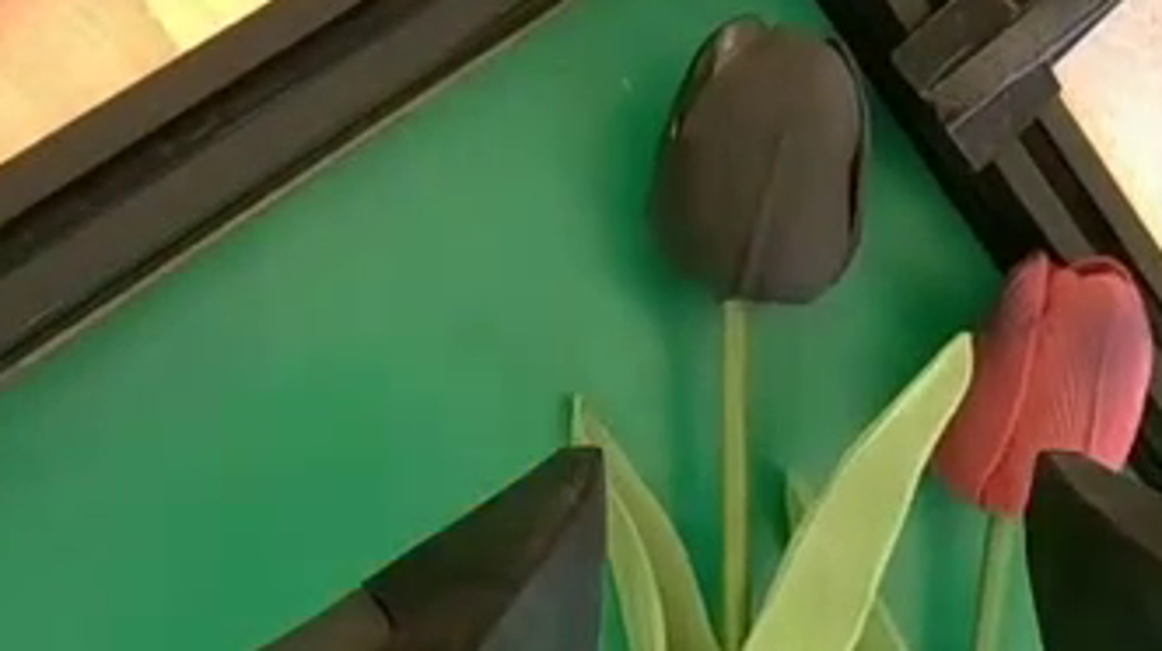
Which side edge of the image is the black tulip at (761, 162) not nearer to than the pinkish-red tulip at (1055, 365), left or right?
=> Right
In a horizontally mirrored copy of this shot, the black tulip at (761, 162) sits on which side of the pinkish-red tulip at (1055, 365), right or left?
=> Right
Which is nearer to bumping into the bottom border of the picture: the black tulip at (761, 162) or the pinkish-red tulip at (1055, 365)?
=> The pinkish-red tulip
